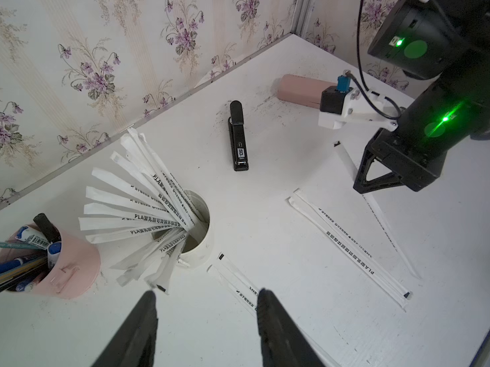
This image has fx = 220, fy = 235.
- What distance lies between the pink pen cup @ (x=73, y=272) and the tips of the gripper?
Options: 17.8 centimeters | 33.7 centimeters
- 33.7 centimeters
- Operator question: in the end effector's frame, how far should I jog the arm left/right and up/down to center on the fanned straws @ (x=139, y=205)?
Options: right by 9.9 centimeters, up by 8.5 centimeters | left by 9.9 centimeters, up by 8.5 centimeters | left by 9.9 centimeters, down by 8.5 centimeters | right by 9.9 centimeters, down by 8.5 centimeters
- left by 9.9 centimeters, down by 8.5 centimeters
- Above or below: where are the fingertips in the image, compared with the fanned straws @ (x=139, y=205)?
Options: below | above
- below
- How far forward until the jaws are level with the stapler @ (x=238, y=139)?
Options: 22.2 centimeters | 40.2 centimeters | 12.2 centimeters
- 40.2 centimeters
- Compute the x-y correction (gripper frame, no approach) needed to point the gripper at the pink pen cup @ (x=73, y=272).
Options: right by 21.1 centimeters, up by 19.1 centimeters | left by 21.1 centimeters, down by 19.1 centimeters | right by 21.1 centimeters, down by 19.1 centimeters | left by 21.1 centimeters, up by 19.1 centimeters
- left by 21.1 centimeters, down by 19.1 centimeters
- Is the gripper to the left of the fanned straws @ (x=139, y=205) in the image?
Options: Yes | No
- No
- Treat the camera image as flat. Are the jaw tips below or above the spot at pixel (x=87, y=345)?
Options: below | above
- above
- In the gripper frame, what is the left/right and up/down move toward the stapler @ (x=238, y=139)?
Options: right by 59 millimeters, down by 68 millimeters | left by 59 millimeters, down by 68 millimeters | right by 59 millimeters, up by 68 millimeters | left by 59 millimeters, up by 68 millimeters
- right by 59 millimeters, down by 68 millimeters
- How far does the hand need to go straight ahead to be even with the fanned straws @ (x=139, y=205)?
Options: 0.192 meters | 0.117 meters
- 0.192 meters
